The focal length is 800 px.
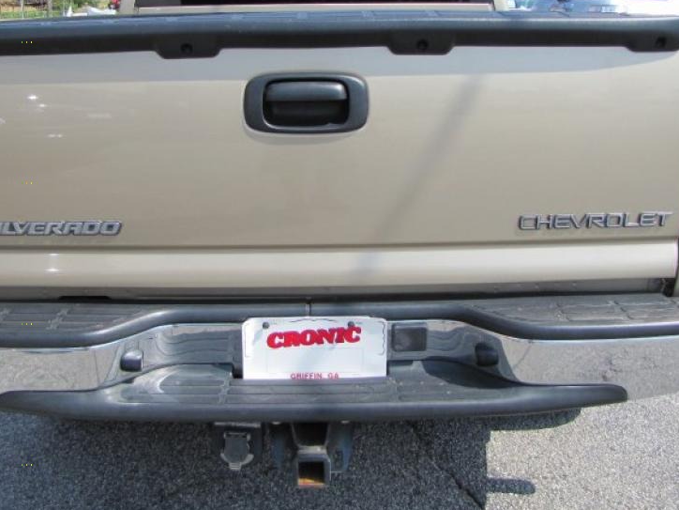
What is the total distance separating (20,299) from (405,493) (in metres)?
1.45

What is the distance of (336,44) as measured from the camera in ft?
6.74

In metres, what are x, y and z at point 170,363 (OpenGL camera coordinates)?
(-0.46, -0.29, -2.18)

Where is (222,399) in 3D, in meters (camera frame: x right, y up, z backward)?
(-0.31, -0.38, -2.09)

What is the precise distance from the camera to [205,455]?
3.02 metres

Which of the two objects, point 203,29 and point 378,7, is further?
point 378,7

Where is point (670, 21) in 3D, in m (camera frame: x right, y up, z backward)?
(0.87, 0.61, -2.09)

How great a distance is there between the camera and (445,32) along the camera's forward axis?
2034 mm

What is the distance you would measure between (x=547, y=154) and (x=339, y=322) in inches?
27.9

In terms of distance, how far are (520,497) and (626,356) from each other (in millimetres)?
873

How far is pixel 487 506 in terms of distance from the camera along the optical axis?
2.75 m

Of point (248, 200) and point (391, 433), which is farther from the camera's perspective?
point (391, 433)

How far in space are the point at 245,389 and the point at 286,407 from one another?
0.13 meters

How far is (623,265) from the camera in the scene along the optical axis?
2220 mm

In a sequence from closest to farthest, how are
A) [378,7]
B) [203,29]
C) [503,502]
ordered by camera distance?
[203,29]
[503,502]
[378,7]

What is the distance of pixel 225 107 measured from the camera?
204cm

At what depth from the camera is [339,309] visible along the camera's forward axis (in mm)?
2178

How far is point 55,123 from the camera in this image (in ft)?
6.66

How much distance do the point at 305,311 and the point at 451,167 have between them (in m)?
0.55

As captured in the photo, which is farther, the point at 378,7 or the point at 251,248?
the point at 378,7

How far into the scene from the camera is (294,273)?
2.17m

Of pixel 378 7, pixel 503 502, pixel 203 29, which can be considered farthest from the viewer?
pixel 378 7

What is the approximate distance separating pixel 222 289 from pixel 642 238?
1166 mm
